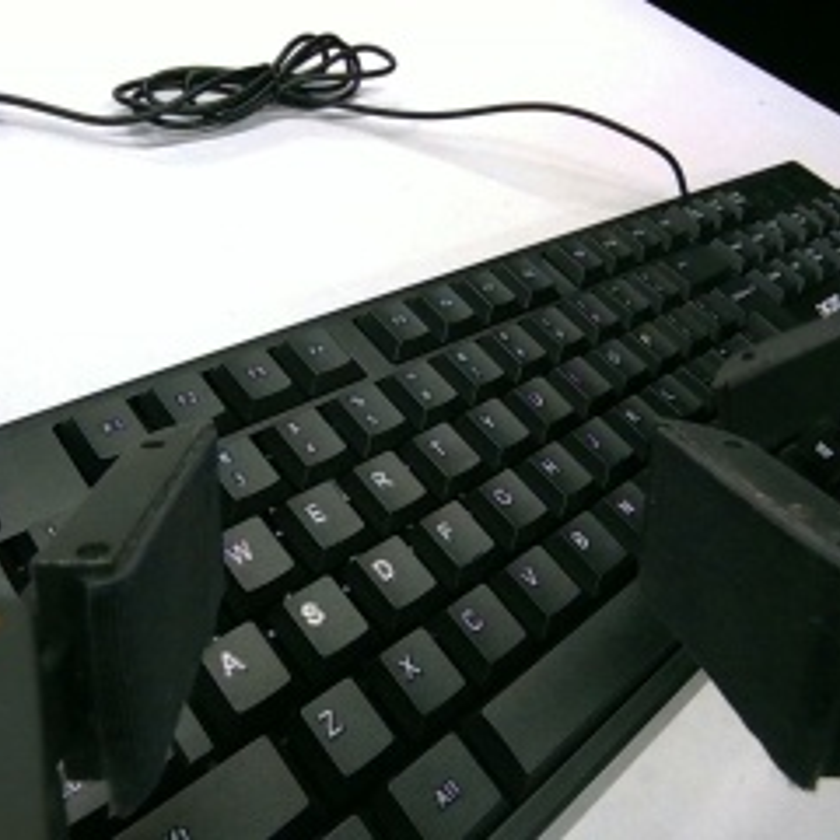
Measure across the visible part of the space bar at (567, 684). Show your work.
Actual span ~ 1.6 cm
Edges: (543, 658), (600, 720)
Span in pixels = sqrt((600 - 543)**2 + (720 - 658)**2) = 84 px
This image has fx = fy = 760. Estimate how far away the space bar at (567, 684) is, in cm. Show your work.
Distance = focal length * actual span / span in pixels = 760 * 1.6 / 84 = 14.5 cm
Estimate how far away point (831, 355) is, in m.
0.17
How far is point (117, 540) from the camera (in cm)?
7.2
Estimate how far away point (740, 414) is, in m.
0.18
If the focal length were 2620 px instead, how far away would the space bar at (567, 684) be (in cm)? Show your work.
Distance = focal length * actual span / span in pixels = 2620 * 1.6 / 84 = 49.9 cm
